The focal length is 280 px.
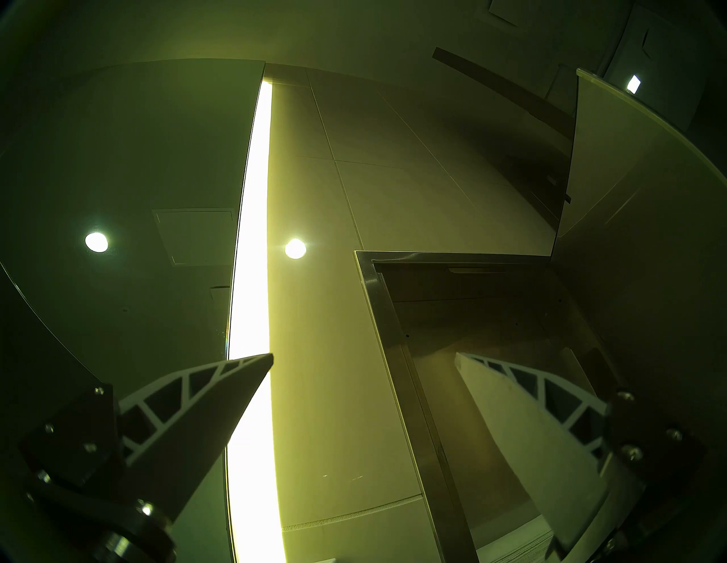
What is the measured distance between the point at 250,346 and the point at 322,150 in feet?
1.664

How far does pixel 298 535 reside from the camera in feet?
0.637

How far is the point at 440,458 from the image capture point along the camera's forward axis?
10.10 inches

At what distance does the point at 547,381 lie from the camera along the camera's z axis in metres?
0.070

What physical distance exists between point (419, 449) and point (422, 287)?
0.732 feet

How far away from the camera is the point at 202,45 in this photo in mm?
877

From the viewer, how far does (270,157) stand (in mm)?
554

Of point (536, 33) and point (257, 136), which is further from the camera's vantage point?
point (536, 33)

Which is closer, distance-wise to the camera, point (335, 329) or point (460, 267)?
point (335, 329)

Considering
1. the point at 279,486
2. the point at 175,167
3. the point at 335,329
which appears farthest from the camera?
the point at 175,167

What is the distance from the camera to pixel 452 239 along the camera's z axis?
0.518m

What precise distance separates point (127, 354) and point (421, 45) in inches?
67.51

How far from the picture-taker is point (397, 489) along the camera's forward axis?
23.5cm

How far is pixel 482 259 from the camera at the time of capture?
1.583ft

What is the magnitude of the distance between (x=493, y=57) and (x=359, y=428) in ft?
5.030

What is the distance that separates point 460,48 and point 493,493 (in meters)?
1.491

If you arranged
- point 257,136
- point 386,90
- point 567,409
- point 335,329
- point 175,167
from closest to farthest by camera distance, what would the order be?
point 567,409 < point 335,329 < point 257,136 < point 175,167 < point 386,90

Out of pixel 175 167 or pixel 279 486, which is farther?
pixel 175 167

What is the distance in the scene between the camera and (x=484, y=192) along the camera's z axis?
69.6 cm

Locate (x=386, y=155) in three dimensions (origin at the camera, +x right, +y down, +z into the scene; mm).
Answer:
(63, -327, 690)

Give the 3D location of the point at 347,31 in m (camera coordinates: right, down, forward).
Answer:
(-0.059, -1.000, 0.949)

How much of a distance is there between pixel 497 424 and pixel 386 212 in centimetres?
47.5

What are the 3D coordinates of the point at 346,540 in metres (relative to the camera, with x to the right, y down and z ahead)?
(-0.014, 0.217, 0.199)
